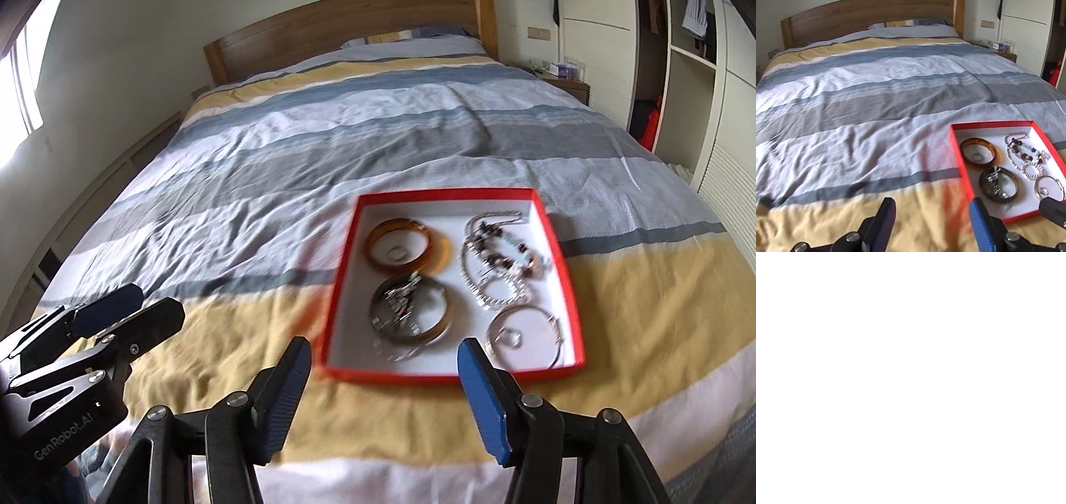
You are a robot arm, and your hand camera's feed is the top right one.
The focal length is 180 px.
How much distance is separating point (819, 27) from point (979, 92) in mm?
1703

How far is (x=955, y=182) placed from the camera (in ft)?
0.940

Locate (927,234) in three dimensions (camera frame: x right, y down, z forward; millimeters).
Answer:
(19, 143, 212)

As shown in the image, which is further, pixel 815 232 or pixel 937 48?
pixel 937 48

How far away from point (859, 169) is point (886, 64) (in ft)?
2.086

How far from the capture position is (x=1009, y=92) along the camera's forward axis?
0.549 metres

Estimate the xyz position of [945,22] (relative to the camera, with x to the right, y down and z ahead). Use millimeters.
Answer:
(308, -1050, 1610)

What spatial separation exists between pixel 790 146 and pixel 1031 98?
2.371 feet

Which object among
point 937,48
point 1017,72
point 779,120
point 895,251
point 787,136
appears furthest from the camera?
point 937,48

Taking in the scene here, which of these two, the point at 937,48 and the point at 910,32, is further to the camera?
the point at 910,32

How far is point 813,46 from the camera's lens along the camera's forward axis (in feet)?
4.252

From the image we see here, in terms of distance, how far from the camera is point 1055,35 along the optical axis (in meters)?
1.100

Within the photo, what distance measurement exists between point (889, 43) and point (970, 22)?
107.0cm

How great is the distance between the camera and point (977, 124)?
355 millimetres

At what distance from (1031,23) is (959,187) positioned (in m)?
1.797

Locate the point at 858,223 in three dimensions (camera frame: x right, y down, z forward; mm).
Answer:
(-78, 135, 228)

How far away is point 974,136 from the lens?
37.2cm

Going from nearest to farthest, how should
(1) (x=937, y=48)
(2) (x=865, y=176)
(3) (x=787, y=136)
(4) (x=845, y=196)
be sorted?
(4) (x=845, y=196), (2) (x=865, y=176), (3) (x=787, y=136), (1) (x=937, y=48)

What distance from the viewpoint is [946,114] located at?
44.7cm

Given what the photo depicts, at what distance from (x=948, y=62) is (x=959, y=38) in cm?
82.7

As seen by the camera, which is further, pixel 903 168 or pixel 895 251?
pixel 903 168

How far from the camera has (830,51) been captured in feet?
4.048

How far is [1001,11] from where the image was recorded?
1.653 metres
